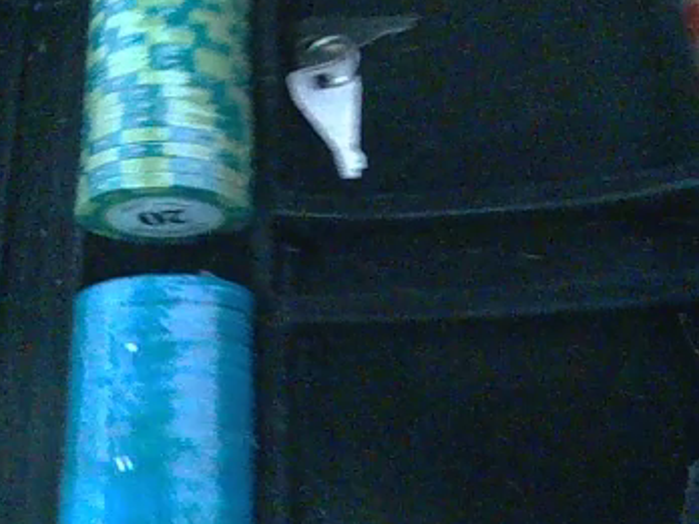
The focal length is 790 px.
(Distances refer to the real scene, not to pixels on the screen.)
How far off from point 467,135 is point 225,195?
6.8cm

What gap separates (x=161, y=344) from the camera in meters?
0.155

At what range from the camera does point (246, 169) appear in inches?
6.91

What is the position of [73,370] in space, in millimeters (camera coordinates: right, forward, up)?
(-57, 162, -22)

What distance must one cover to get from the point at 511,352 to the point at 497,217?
3.1cm

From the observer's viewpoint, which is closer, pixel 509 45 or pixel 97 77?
pixel 97 77

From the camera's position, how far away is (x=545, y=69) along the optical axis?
0.673 ft

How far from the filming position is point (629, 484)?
0.175m

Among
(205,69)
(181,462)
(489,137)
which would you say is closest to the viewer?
(181,462)

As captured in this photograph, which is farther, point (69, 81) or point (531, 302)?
point (69, 81)

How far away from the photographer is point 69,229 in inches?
7.82

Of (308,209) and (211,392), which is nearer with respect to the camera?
(211,392)

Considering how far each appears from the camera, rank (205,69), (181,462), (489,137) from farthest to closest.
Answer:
(489,137)
(205,69)
(181,462)

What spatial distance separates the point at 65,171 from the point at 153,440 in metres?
0.088

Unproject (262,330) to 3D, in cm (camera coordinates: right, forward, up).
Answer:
(-1.9, 17.2, -1.5)

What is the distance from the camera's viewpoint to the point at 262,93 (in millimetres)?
186

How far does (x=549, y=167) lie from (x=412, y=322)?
0.053m

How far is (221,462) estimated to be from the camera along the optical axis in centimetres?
15.4

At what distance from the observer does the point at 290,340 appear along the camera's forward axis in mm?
176

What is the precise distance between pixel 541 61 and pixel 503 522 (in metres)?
0.114

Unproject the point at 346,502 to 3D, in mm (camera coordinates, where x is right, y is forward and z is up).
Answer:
(-1, 177, -53)

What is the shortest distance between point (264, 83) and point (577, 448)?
0.109 meters

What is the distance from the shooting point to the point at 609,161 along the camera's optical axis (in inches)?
7.73
